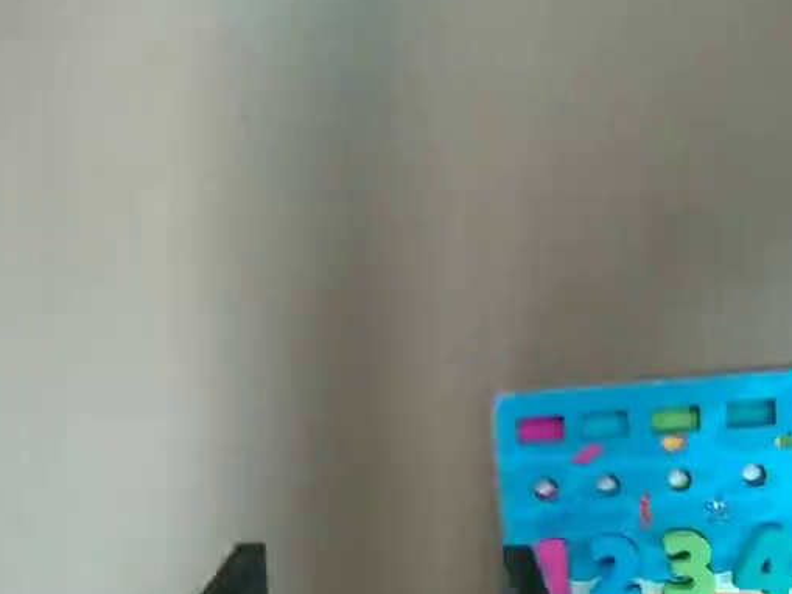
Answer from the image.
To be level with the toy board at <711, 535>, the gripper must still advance 0.163 m.
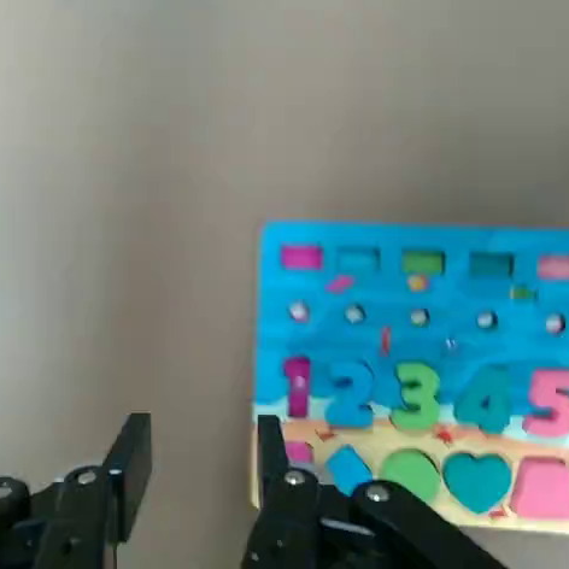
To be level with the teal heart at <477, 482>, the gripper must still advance 0.113 m.
